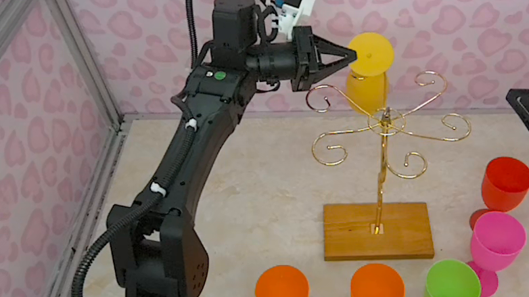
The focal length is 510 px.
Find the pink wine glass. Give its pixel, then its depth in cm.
(496, 242), 82.0 cm
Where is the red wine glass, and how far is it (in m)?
(505, 182), 0.916 m
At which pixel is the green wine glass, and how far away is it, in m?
(452, 291), 0.823 m
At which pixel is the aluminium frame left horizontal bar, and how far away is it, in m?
(7, 17), 0.833 m
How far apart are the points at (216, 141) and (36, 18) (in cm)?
57.9
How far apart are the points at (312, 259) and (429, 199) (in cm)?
28.5
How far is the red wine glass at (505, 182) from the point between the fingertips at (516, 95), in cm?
29.5
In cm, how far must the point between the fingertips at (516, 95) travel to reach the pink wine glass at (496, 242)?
27.3
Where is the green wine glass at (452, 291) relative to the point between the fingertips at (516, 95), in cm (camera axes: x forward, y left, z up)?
16.3, 4.4, -30.0
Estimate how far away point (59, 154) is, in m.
1.049
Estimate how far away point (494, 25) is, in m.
1.081
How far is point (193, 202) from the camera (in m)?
0.603
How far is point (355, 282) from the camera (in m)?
0.778
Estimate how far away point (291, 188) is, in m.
1.091
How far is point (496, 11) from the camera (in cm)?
105.7
